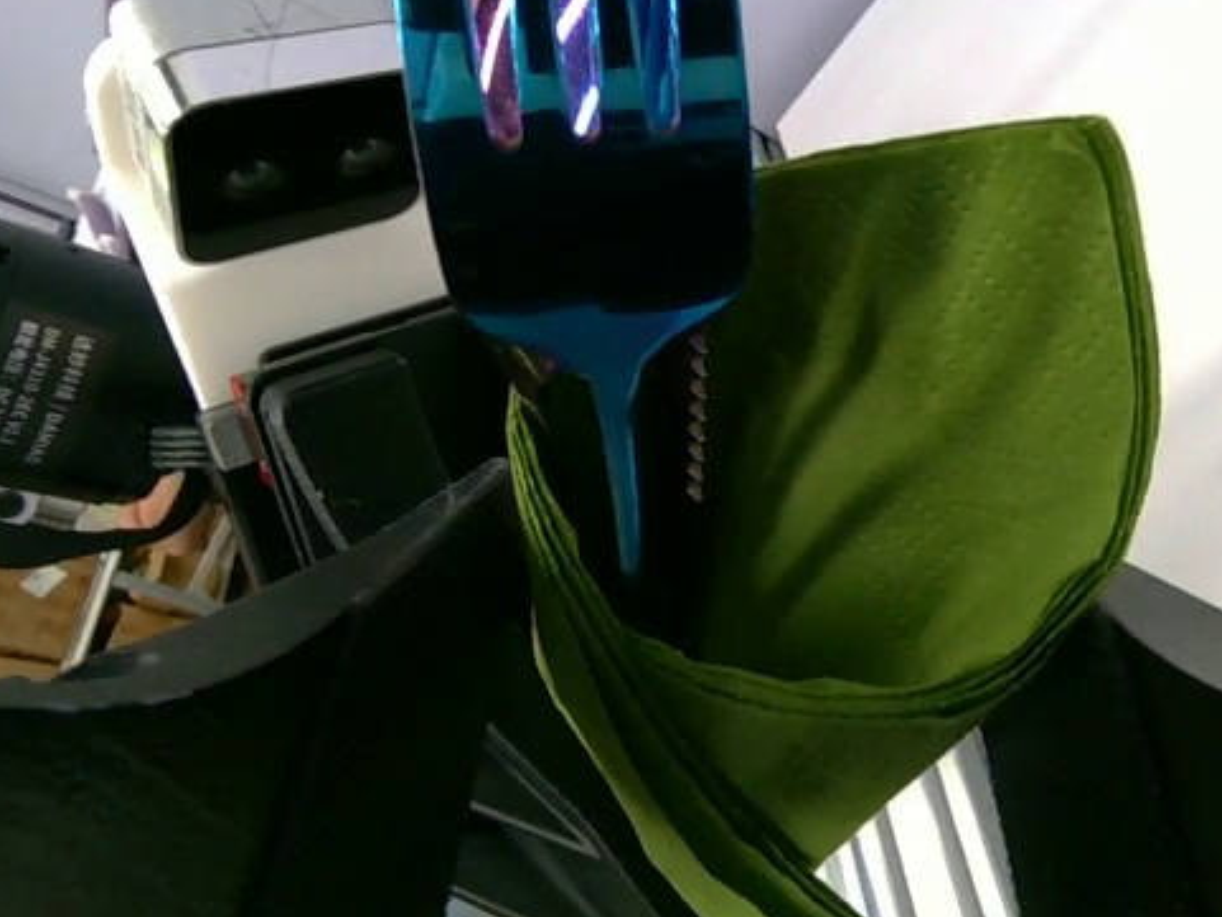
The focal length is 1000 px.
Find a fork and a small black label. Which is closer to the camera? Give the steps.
Fork: at (585, 227), depth ≈ 9.3 cm
Small black label: at (80, 387), depth ≈ 20.1 cm
Depths: 9.3 < 20.1
Closer to the camera: fork
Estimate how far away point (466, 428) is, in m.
0.176
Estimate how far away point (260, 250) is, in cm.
16.0
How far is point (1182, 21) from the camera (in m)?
0.405
